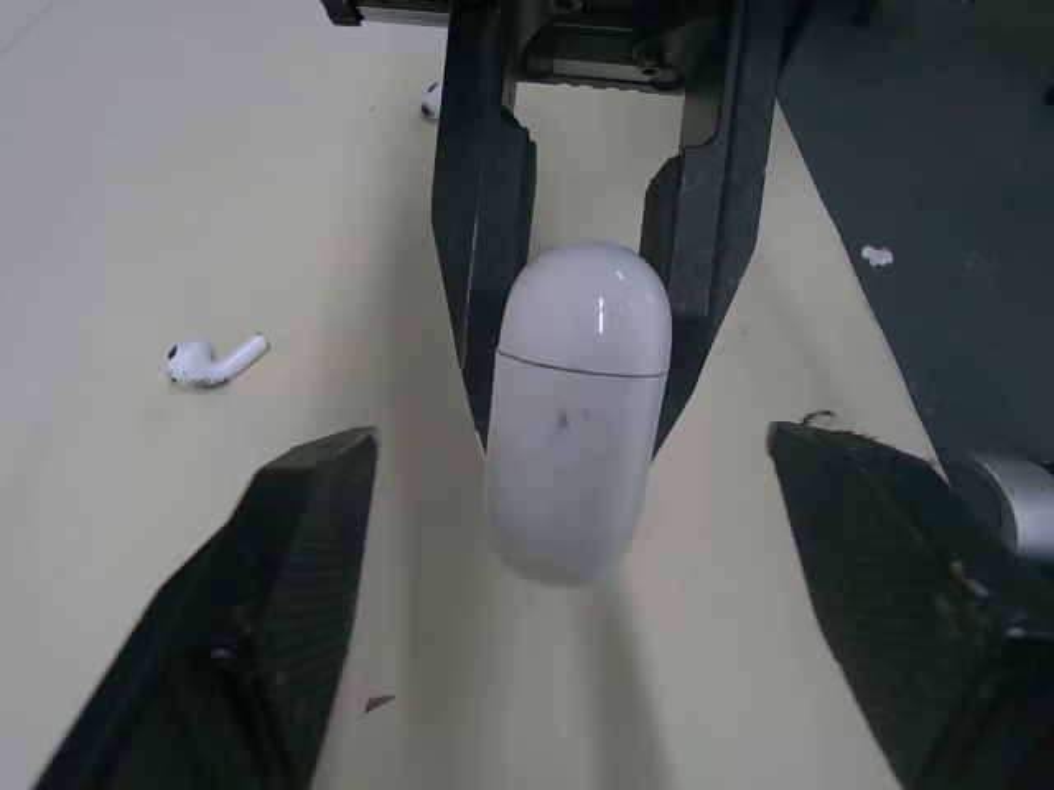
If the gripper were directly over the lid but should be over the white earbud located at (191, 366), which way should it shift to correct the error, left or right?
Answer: left
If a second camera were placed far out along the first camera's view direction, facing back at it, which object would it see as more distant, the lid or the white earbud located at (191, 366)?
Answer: the lid
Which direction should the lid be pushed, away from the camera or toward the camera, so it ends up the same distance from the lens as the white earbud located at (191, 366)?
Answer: away from the camera
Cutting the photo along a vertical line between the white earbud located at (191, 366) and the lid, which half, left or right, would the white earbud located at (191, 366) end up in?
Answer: left
